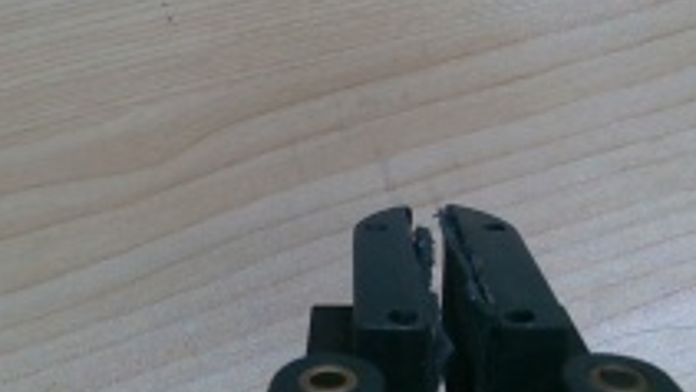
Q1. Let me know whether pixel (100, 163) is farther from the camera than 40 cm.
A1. No.

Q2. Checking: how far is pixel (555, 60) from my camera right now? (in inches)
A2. 7.1

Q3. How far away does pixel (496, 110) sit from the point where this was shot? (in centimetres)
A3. 17.4

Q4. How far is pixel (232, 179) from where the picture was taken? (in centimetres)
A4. 16.8

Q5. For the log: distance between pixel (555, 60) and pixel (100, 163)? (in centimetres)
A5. 11.5

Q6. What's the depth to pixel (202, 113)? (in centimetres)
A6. 17.8

